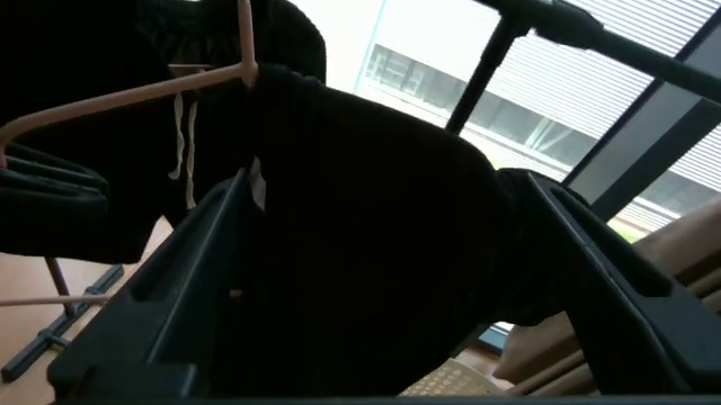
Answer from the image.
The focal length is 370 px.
Depth ordering question: the spot at pixel (603,133) in front of the spot at pixel (706,41) relative to the camera? (yes/no) -> No.
Which of the spot at pixel (59,317) and the spot at pixel (690,77) is the camera farther from? -> The spot at pixel (59,317).
Tell me: the spot at pixel (703,34) or the spot at pixel (641,178), which is nearer the camera? -> The spot at pixel (703,34).
